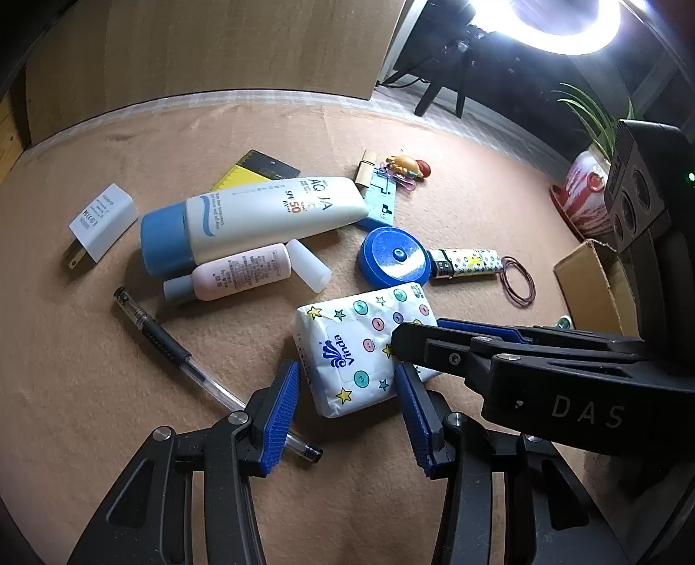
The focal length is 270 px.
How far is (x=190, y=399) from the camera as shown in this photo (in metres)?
0.113

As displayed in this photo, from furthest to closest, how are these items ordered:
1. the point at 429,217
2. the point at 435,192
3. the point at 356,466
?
the point at 435,192, the point at 429,217, the point at 356,466

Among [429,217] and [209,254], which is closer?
[209,254]

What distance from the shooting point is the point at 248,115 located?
0.718ft

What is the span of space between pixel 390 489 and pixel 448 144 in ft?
1.276

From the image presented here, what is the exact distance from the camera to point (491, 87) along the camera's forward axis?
1.369ft

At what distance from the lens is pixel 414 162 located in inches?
8.87

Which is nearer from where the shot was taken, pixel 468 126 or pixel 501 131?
pixel 468 126

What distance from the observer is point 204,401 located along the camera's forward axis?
0.115m

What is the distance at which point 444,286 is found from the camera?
19.2 centimetres

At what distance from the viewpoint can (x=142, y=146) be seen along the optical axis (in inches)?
6.58

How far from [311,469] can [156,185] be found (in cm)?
22.3

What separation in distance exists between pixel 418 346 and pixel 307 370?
53 mm

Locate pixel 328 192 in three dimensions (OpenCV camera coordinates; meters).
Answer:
(-0.013, -0.065, 0.160)

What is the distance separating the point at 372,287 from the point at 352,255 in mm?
26

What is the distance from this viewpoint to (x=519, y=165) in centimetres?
38.7

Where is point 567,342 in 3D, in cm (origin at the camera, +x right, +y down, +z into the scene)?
(10.3, 2.2, 9.3)

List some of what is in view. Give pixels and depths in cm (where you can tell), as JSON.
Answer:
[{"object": "white Vinda tissue pack", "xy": [361, 343], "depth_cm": 12.3}, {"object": "cardboard box", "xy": [595, 283]}, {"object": "potted plant", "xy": [587, 191]}, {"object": "pen", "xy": [167, 343], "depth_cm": 11.3}, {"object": "white charger plug", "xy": [100, 222]}]
